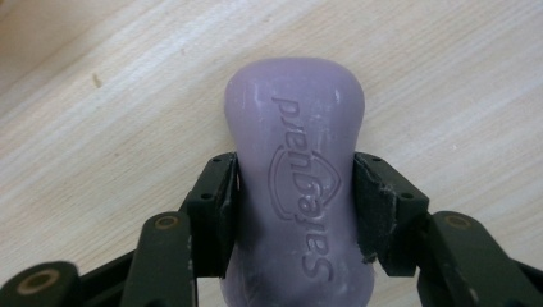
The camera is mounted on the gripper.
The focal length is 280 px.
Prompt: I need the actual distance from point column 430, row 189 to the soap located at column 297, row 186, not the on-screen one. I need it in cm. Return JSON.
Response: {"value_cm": 9.1}

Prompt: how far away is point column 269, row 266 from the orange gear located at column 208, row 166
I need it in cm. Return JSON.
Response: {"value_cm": null}

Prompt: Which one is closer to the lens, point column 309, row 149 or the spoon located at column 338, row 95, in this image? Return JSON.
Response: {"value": null}

